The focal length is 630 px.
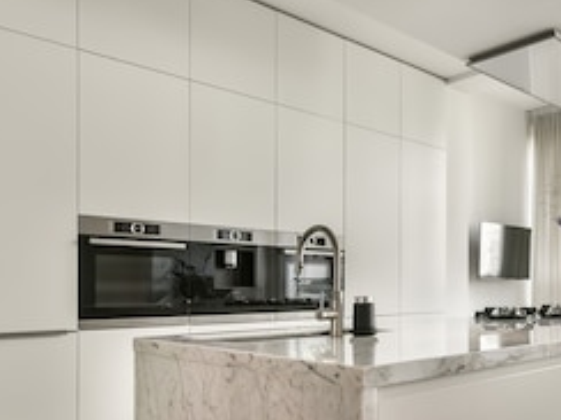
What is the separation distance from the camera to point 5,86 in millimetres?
2902

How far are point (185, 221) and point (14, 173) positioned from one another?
782 mm

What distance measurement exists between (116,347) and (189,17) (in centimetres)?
171

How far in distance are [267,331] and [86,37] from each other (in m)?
1.78

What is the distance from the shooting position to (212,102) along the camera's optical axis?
3.51m

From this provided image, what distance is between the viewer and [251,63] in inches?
146

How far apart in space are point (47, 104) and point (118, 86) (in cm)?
35

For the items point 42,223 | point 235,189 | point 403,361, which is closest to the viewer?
point 403,361

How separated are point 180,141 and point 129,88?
330 mm

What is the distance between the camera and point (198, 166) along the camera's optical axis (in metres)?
3.41

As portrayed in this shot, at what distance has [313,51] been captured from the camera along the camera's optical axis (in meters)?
4.03

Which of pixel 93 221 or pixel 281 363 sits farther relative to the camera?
pixel 93 221

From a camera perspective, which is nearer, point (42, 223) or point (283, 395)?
point (283, 395)

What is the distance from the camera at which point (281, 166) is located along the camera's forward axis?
12.4ft

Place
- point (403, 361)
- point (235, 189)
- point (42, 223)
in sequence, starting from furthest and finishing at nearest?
point (235, 189) > point (42, 223) > point (403, 361)

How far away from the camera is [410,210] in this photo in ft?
14.8

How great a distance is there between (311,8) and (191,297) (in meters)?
1.83

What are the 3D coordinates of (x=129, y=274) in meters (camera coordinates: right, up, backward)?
(-0.68, -0.32, -3.13)

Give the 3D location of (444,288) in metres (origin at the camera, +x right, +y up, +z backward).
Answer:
(1.29, -0.62, -4.74)

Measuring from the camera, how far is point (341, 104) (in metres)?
4.14

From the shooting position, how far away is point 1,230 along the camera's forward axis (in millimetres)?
2810

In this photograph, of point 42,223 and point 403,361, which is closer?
point 403,361

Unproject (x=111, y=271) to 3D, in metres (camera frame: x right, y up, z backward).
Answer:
(-0.75, -0.30, -3.08)
